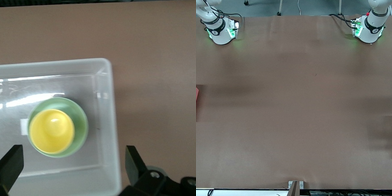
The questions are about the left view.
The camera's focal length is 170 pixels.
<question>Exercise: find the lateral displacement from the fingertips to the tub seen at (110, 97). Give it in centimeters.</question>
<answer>Looks like 5.4 centimeters right.</answer>
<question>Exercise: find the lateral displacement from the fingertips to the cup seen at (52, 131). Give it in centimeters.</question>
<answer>Looks like 5.5 centimeters left.</answer>
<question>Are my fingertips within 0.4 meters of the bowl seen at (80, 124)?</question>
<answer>yep</answer>
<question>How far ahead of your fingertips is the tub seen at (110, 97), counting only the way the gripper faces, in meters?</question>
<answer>About 0.145 meters along the axis.</answer>
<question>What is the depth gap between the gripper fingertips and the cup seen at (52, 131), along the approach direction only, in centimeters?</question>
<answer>Something like 17.7 centimeters.</answer>
